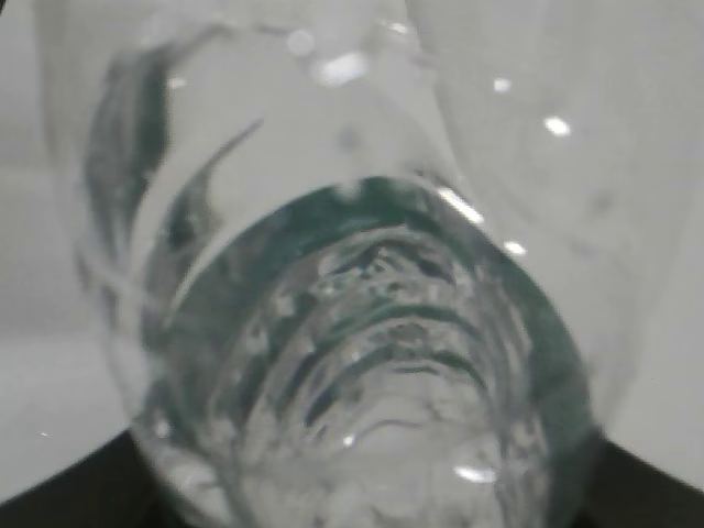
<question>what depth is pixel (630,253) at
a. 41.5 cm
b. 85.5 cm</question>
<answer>a</answer>
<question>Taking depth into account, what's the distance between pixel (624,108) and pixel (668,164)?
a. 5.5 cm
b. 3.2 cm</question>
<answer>a</answer>
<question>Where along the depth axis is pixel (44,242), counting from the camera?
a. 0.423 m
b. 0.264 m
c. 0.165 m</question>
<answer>b</answer>
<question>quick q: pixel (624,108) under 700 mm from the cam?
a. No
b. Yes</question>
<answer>b</answer>
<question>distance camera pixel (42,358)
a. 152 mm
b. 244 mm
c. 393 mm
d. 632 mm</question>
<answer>b</answer>
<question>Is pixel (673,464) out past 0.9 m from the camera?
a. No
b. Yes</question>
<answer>a</answer>
